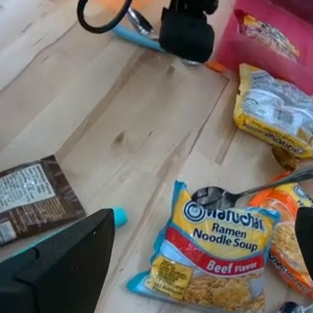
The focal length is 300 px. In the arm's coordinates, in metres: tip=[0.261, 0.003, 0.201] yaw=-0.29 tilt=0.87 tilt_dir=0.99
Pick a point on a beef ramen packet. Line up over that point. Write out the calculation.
Beef ramen packet: at (214, 253)
Spot straight below the gripper: (121, 282)
Offset right in the picture ≈ 0.077 m
Offset up in the picture ≈ 0.023 m
Picture right, in the arm's axes = (cos(yaw), sin(yaw)) = (cos(-0.29), sin(-0.29)) = (0.958, -0.286)
Picture up, in the arm's axes = (-sin(yaw), cos(yaw)) = (0.286, 0.958)
Move = offset right × picture right + offset up × picture up = 0.077 × (0.958, -0.286) + 0.023 × (0.286, 0.958) = (0.080, 0.000) m
Target = tip + move = (0.261, 0.003) + (0.080, 0.000) = (0.341, 0.003) m
Length of the move = √(0.080² + 0.000²) = 0.080 m
Already lined up (within 0.02 m)? 0.080 ≥ 0.02, so no
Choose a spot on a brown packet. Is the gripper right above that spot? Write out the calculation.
Brown packet: at (2, 206)
Spot straight below the gripper: (121, 282)
Offset right in the picture ≈ -0.117 m
Offset up in the picture ≈ 0.060 m
Picture right, in the arm's axes = (cos(yaw), sin(yaw)) = (cos(-0.29), sin(-0.29)) = (0.958, -0.286)
Picture up, in the arm's axes = (-sin(yaw), cos(yaw)) = (0.286, 0.958)
Move = offset right × picture right + offset up × picture up = -0.117 × (0.958, -0.286) + 0.060 × (0.286, 0.958) = (-0.095, 0.091) m
Target = tip + move = (0.261, 0.003) + (-0.095, 0.091) = (0.166, 0.094) m
Length of the move = √((-0.095)² + 0.091²) = 0.132 m
Lined up (within 0.02 m)? 0.132 ≥ 0.02, so no
